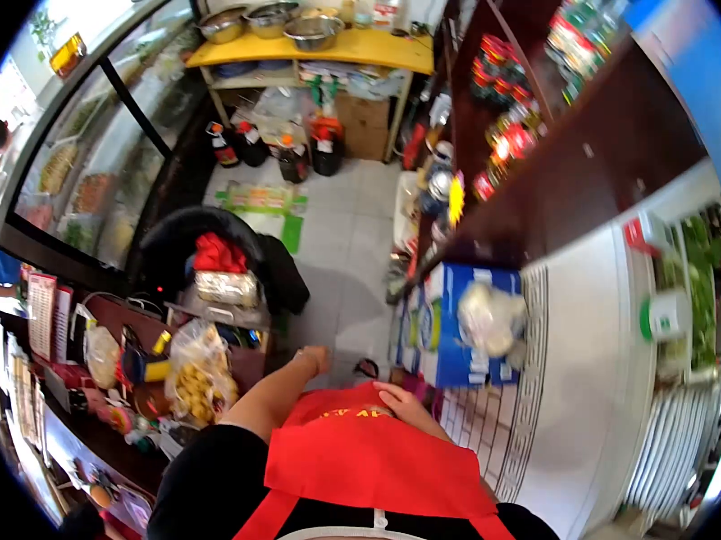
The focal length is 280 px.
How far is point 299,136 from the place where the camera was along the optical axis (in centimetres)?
125.1

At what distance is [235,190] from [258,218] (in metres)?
0.26

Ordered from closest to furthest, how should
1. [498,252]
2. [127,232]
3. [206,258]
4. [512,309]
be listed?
1. [512,309]
2. [498,252]
3. [206,258]
4. [127,232]

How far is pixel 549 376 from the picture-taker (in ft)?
1.49

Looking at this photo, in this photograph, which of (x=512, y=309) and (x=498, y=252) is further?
(x=498, y=252)

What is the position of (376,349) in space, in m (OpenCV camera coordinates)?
(0.075, 0.388, 1.313)

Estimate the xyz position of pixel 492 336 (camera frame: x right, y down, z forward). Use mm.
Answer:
(275, 144, 521)

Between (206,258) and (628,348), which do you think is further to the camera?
(206,258)

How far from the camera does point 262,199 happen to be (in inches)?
58.91

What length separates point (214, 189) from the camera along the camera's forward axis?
5.128 feet

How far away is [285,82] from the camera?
3.466ft

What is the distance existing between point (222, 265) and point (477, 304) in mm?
837

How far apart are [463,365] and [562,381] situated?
0.23 metres

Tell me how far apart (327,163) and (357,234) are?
43.4cm

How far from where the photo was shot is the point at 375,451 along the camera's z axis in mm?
248

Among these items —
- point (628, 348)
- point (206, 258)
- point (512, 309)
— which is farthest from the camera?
point (206, 258)

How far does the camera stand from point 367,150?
152.6 cm

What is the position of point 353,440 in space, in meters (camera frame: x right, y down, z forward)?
(-0.011, 0.191, 0.266)

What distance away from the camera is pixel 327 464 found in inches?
8.72

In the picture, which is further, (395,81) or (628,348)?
(395,81)

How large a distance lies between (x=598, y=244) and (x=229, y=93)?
1618 mm

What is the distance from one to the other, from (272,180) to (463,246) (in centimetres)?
128.4

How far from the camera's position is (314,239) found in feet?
4.82
